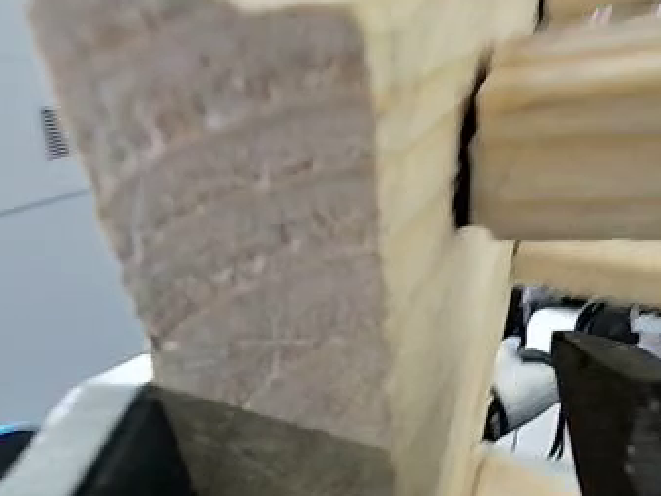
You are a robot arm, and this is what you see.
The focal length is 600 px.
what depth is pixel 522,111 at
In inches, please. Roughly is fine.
3 inches
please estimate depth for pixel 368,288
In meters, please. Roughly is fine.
0.06 meters
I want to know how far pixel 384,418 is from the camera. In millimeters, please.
66 millimeters
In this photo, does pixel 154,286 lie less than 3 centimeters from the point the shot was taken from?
no
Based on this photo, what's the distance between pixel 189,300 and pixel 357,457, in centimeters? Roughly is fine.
3 centimeters
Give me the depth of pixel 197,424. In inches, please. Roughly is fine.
3 inches
